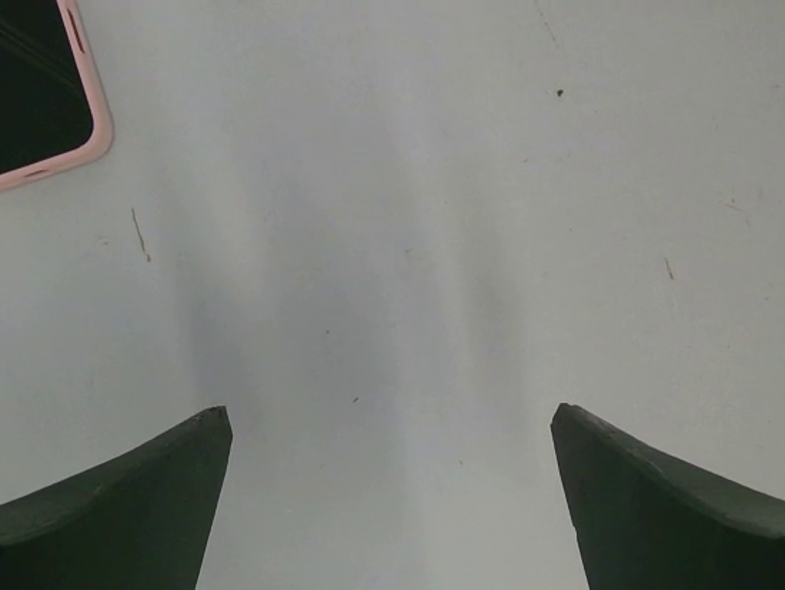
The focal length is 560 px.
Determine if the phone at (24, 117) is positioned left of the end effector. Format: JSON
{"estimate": true}

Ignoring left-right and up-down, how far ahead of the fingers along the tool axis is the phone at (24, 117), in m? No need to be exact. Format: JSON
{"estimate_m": 0.15}

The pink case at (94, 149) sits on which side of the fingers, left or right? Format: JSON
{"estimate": "left"}

